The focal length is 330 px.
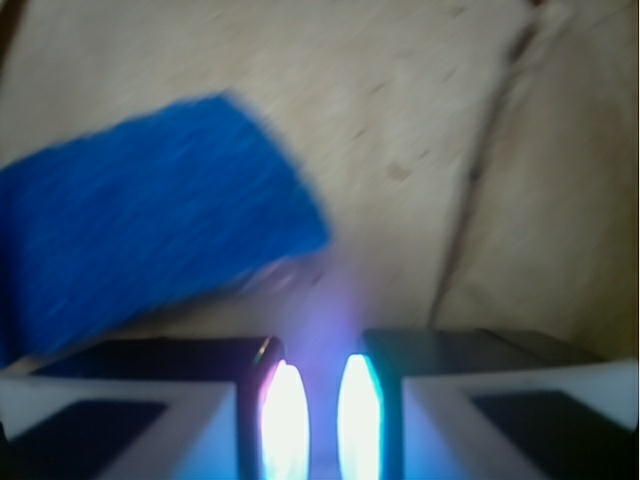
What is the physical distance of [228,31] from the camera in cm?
6.2

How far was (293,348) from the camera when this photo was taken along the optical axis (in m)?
0.07

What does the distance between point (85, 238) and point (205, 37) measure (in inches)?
1.76

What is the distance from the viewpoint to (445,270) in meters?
0.06

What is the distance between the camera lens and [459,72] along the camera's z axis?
60 millimetres

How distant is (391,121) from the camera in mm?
62

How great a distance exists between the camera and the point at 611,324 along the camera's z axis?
59mm

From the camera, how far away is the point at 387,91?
0.202 ft

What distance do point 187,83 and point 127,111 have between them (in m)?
0.01

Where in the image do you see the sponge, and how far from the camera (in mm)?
(151, 255), 47 mm

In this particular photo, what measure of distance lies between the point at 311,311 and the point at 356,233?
0.02 metres

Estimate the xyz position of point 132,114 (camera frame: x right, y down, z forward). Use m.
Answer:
(-0.034, -0.026, 0.063)

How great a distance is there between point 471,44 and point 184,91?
5.6 centimetres

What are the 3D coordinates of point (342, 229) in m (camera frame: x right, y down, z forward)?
(0.007, -0.003, 0.064)

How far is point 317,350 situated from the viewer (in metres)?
0.07
